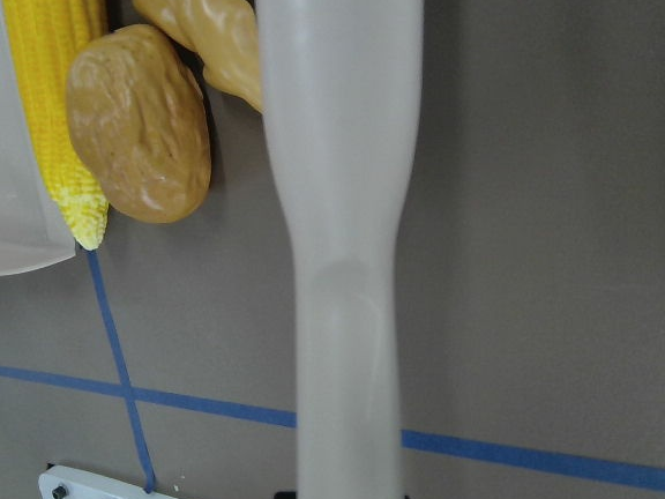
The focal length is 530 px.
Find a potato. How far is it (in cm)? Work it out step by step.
Location: (135, 101)
Endpoints: (97, 39), (185, 215)
Span in the image = √((185 − 97)² + (215 − 39)²) = 197 px
Real span ≈ 8.8 cm
Depth = focal length × real span ÷ span in the image = 530 × 8.8 ÷ 197 = 23.7 cm
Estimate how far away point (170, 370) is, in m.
0.344
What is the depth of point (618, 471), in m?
0.214
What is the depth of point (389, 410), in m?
0.121
